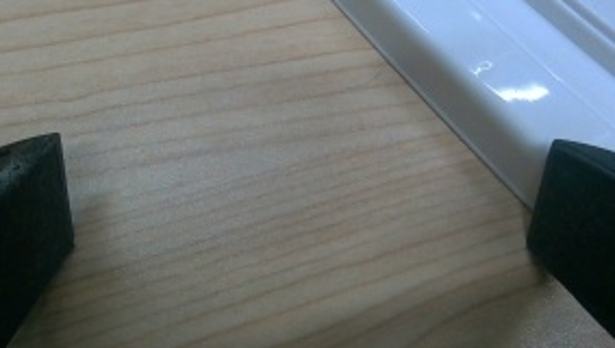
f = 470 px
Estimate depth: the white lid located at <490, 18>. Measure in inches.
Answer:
5
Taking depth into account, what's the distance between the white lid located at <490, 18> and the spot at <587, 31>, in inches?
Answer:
1
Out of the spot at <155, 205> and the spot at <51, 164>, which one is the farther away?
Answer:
spot at <155, 205>
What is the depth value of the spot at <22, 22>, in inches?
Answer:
4
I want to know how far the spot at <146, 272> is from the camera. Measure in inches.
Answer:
4
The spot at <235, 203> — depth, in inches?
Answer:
4
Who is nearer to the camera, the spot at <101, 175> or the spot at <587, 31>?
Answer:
spot at <101, 175>
